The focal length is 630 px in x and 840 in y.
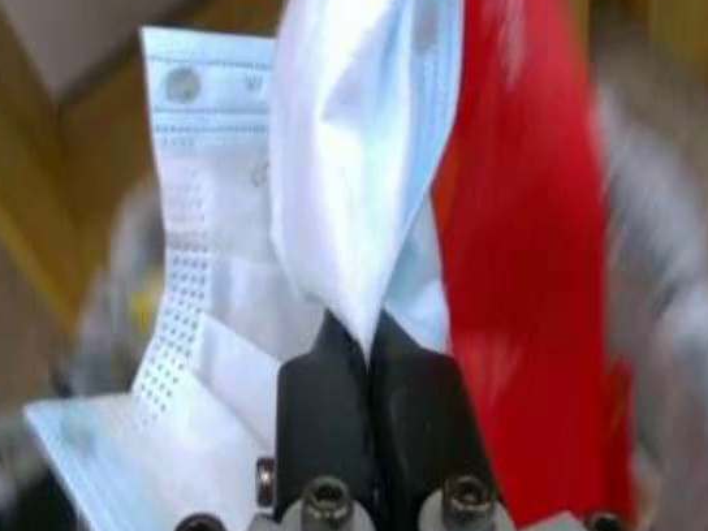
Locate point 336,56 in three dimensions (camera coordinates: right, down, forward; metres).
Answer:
(-0.004, -0.034, 0.141)

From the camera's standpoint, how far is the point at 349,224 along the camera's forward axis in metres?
0.14

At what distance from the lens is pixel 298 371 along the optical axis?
0.12m

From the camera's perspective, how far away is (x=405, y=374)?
0.12 m

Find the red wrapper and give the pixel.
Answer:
(519, 267)

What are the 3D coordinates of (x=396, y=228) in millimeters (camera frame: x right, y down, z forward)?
(9, -6, 139)

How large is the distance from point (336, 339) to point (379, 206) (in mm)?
24

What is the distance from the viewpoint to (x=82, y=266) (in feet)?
2.04

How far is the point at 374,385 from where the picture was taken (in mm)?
124

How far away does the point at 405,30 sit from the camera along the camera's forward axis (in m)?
0.15

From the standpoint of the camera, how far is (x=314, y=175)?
14.0cm

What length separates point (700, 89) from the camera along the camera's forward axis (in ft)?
2.42
